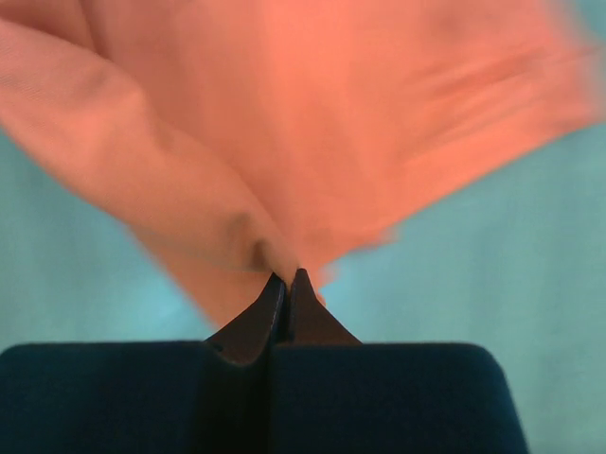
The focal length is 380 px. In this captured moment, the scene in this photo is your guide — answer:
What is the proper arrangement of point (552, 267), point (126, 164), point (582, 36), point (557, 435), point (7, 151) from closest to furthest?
point (126, 164) → point (7, 151) → point (582, 36) → point (552, 267) → point (557, 435)

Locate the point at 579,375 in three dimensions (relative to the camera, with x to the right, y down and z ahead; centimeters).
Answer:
(21.9, 11.7, 29.6)

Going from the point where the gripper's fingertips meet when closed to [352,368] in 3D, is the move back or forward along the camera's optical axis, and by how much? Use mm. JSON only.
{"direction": "back", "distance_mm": 117}

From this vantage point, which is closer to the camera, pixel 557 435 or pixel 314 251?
pixel 314 251

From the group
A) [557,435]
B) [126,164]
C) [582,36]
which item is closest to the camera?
[126,164]

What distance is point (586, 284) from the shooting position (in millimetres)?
279

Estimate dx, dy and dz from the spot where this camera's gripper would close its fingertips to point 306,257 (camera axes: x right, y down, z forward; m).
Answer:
(0.006, -0.002, 0.079)

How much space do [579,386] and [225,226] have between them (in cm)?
31.5

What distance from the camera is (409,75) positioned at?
225 millimetres

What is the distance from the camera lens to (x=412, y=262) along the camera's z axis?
256 mm

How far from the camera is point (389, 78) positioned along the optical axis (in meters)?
0.224

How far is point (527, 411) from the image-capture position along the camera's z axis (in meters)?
0.296

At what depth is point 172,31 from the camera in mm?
202

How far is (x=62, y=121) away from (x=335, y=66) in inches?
5.68

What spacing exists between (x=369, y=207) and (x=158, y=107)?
137mm

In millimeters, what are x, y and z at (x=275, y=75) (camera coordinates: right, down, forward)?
(-17, -89, 214)

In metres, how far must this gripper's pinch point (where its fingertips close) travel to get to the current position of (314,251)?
0.082

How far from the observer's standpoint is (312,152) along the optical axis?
224 millimetres

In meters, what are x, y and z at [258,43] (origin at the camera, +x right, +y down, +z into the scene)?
(-0.026, -0.105, 0.209)

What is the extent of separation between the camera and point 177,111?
0.679 ft

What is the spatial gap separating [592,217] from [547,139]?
72 mm

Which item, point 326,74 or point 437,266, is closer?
point 326,74

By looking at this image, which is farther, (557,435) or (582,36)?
(557,435)

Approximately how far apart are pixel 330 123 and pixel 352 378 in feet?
0.680

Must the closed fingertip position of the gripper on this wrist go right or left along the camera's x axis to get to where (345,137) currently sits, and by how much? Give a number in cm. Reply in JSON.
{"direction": "right", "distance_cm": 3.0}

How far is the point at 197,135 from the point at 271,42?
6.7cm

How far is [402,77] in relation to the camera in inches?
8.84
